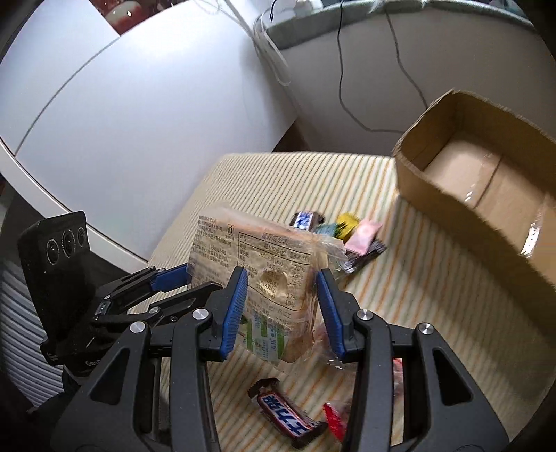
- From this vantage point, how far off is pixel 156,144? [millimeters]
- roughly 368 millimeters
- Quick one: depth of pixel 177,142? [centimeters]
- roughly 40.2 centimeters
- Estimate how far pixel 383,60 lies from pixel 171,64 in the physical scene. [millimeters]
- roughly 464 millimeters
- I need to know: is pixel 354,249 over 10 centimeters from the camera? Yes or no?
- yes
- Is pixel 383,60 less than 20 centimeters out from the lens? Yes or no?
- no
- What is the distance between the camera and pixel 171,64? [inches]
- roughly 12.9 inches
